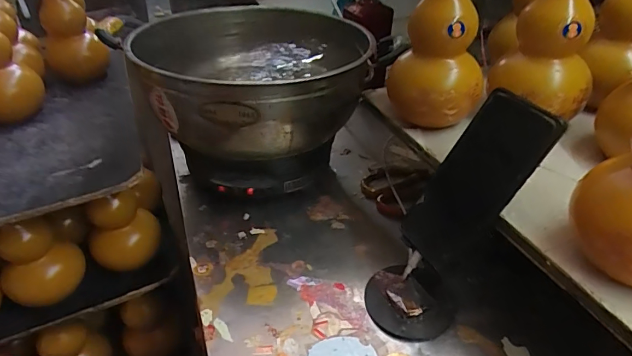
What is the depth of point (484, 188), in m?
0.391
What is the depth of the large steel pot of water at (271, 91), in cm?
59.5
